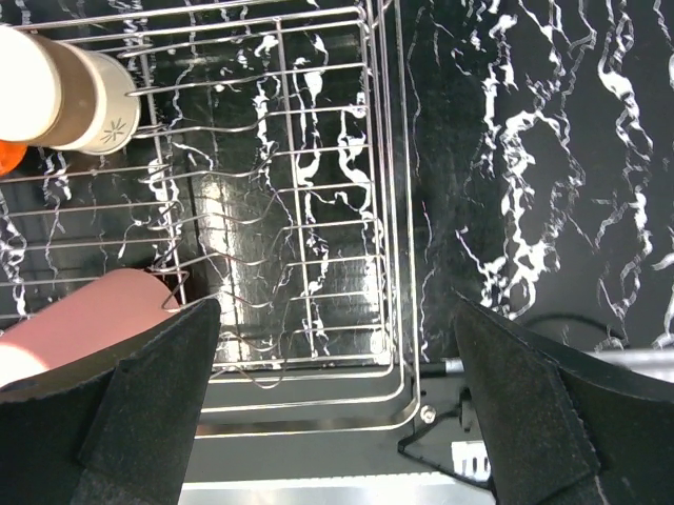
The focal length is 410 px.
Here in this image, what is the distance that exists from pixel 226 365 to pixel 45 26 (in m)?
0.330

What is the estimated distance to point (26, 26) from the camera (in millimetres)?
341

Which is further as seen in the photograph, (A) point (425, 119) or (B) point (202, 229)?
(B) point (202, 229)

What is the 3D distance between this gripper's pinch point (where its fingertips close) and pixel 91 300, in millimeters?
225

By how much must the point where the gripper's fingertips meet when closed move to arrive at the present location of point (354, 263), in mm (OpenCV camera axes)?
(14, -14, 221)

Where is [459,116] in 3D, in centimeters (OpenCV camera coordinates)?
(9.8, -11.7, 34.1)

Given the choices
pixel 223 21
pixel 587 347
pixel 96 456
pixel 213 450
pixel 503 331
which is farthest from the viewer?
pixel 213 450

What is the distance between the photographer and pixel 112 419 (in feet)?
0.264

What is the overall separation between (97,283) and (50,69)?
0.509ft

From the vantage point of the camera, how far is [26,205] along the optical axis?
373mm

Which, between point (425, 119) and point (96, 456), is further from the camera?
point (425, 119)

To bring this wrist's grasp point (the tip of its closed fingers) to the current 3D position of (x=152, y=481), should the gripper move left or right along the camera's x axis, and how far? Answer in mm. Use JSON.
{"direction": "left", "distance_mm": 43}

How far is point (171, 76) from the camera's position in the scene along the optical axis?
34.5cm

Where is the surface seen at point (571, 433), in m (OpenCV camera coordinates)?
(0.043, 0.033, 0.077)

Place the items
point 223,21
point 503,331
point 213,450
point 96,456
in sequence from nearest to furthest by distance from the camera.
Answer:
point 96,456 → point 503,331 → point 223,21 → point 213,450

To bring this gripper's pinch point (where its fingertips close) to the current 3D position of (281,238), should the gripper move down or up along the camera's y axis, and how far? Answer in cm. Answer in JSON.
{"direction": "up", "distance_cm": 3.6}

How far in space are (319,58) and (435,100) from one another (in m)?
0.101

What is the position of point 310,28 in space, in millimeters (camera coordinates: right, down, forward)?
(-25, -185, 332)

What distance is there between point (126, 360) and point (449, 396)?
344 millimetres

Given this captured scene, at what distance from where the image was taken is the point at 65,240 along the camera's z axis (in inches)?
14.91

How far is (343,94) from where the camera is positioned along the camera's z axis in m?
0.342

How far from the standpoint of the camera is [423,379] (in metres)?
0.385

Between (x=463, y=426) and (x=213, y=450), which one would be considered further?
(x=213, y=450)

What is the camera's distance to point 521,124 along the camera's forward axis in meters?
0.340

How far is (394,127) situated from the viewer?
345 mm

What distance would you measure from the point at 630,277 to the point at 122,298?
422mm

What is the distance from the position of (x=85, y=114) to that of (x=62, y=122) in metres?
0.016
